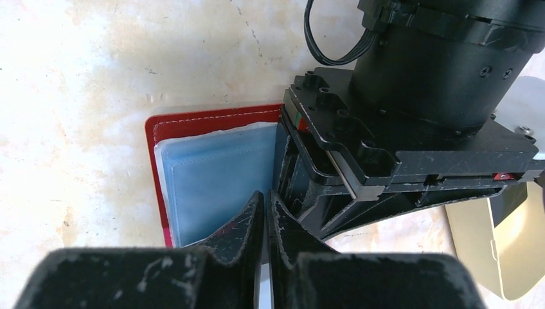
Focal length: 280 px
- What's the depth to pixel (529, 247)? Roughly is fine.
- 29 centimeters.
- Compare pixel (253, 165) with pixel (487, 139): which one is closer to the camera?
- Pixel (487, 139) is nearer the lens.
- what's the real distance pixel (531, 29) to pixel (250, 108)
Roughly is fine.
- Straight line: 11 centimeters.
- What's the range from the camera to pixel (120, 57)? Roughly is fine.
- Roughly 12 centimeters from the viewpoint.
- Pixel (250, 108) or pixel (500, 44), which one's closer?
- Pixel (500, 44) is closer.
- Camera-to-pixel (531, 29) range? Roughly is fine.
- 8 centimeters or so.
